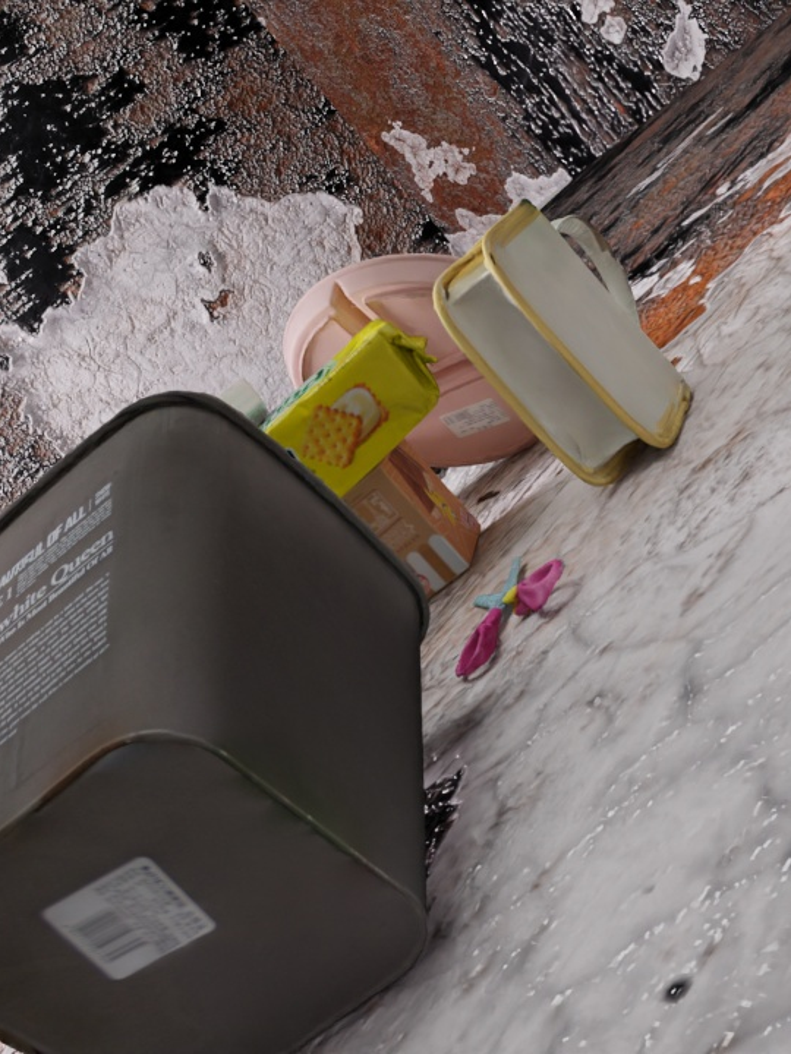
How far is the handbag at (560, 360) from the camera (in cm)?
83.6
